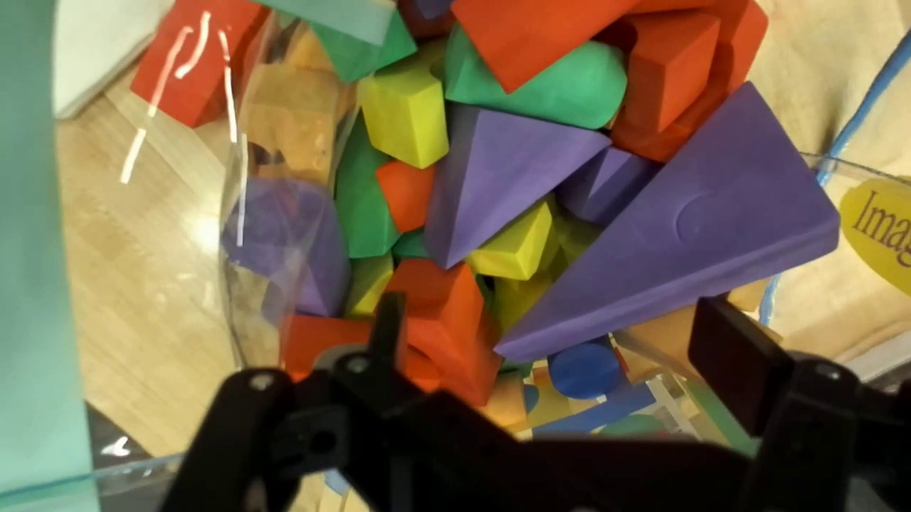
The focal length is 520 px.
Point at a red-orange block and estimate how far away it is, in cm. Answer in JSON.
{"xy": [450, 331], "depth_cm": 23.9}
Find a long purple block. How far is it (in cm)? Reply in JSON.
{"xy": [732, 217], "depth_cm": 21.2}
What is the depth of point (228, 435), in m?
0.09
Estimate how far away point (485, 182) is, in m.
0.23
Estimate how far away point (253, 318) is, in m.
0.19
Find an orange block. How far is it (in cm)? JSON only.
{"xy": [406, 182], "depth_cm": 25.6}
